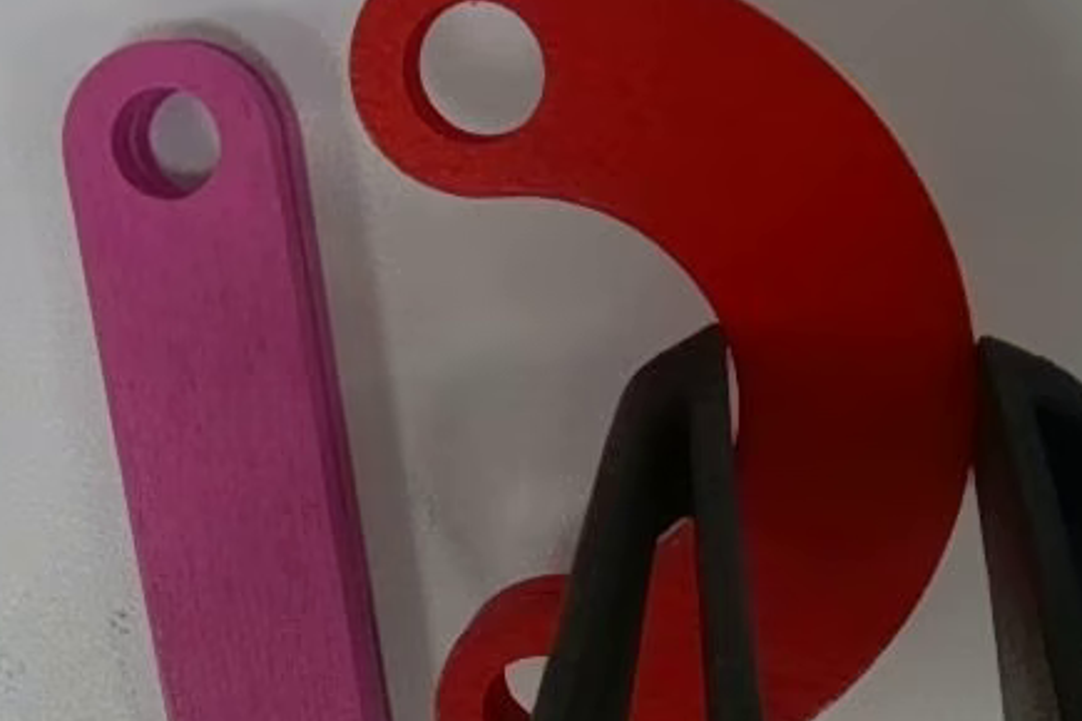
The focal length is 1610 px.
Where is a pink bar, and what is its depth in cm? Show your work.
Position in the image: (235, 573)
Edges: (163, 693), (378, 656)
Size in the image = sqrt((378 - 163)^2 + (693 - 656)^2) = 218 px
Physical size ≈ 2.0 cm
Distance from the camera = focal length * physical size / size in the image = 1610 * 2.0 / 218 = 14.8 cm
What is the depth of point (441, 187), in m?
0.134
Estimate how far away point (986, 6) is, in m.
0.136
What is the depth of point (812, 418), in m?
0.125
